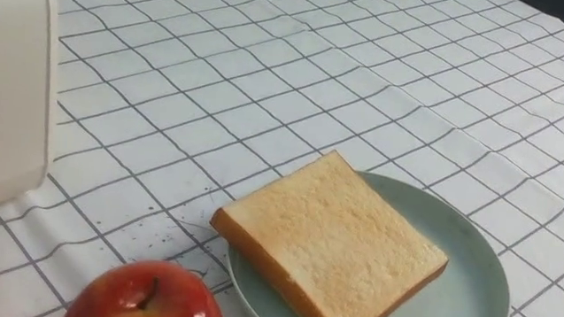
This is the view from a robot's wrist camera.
[request] Give me the range from the camera to the bread near column 320, row 235.
[reply] I'd estimate 50.4 centimetres.
[request] In this image, is the bread near column 320, row 235 narrower than 5 centimetres?
[reply] Nope.
